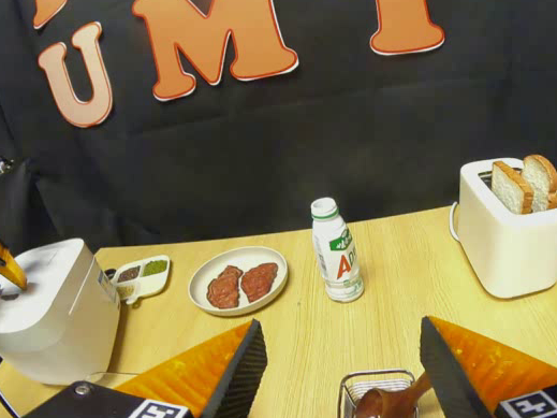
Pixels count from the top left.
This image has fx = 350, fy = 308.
Work out how far the small sauce dish at (141, 275) is from the camera's viewpoint. Answer in cm.
about 74.8 cm

Work out how far the bottle at (337, 249) is from the camera's viewpoint. Answer in cm.
about 47.7 cm

Work out how far the white toaster at (511, 228) is from the camera's viewpoint. Answer in cm.
about 33.7 cm

Work out how far the pale wooden bench at (385, 296) is from the camera's viewpoint. Answer in cm.
about 51.0 cm

Work out how far the spot at pixel (386, 59) is from the camera's viewpoint. Answer in cm.
about 61.1 cm

Work out how far the spot at pixel (149, 314) is from the camera's viewpoint. Answer in cm.
about 62.9 cm

between the spot at pixel (490, 296) and the spot at pixel (161, 9) which is further from camera
the spot at pixel (161, 9)

whats closer to the camera the spot at pixel (128, 110) or the spot at pixel (392, 401)
the spot at pixel (392, 401)

